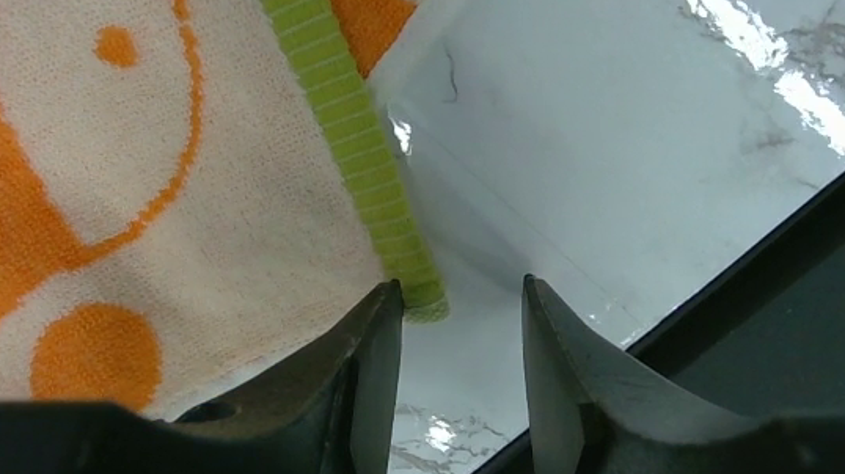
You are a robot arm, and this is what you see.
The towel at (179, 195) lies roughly 7.4 cm from the fingertips.
